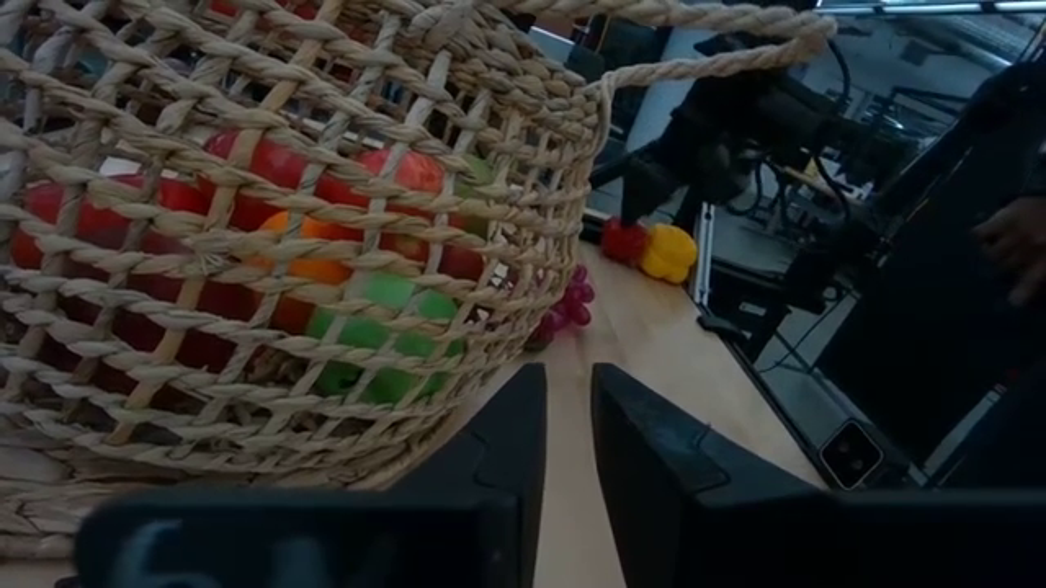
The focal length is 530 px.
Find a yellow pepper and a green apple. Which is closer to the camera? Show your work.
Yellow pepper: at (670, 255), depth ≈ 71.7 cm
Green apple: at (365, 334), depth ≈ 21.5 cm
Depths: 21.5 < 71.7
Closer to the camera: green apple
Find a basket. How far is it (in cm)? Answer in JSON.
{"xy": [296, 178], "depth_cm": 18.8}
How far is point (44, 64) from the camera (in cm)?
17.3
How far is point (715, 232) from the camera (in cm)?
78.9
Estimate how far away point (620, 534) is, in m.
0.087
